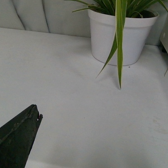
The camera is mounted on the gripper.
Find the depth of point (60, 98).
Approximately 33.3 centimeters.
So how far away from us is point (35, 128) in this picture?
Approximately 9.7 centimeters.
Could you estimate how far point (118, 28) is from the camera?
Approximately 30.4 centimeters.
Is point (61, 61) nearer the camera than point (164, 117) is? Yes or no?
No.
